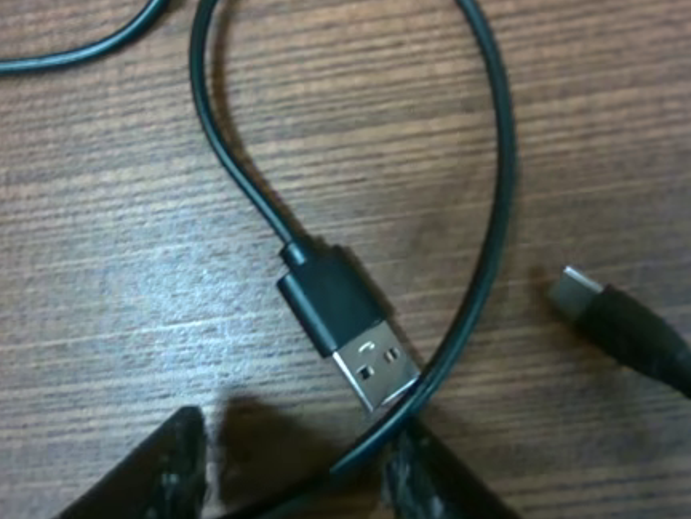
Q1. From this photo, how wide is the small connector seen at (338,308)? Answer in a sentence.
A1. It measures about 15 millimeters.

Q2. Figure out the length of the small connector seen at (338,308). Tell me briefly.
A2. Around 35 millimeters long.

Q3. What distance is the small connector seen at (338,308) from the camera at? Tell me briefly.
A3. Estimated at 97 millimeters.

